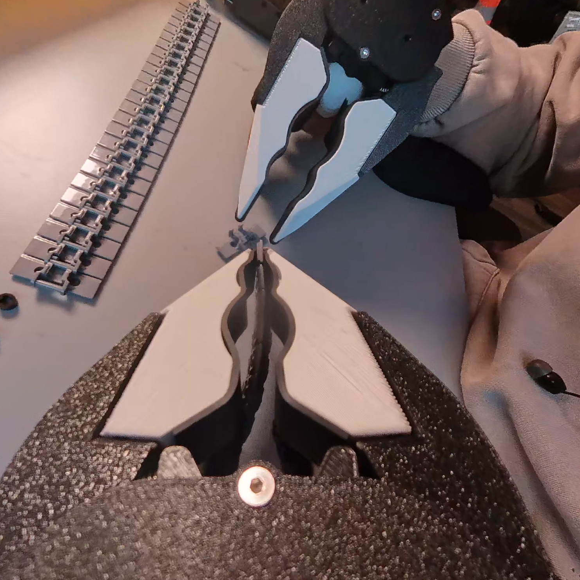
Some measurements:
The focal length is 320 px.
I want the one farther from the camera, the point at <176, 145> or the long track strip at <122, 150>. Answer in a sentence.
Of the point at <176, 145> and the long track strip at <122, 150>, the one farther from the camera is the point at <176, 145>.
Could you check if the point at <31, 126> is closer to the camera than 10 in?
Yes
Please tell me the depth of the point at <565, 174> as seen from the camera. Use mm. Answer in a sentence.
The z-distance from the camera to the point at <565, 174> is 318 mm.
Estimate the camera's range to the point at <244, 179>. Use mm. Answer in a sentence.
Measured from the camera, the point at <244, 179> is 185 mm away.
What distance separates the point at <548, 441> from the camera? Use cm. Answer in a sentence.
Relative to the camera, the point at <548, 441> sits at a depth of 19.9 cm.
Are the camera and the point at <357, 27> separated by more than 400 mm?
No
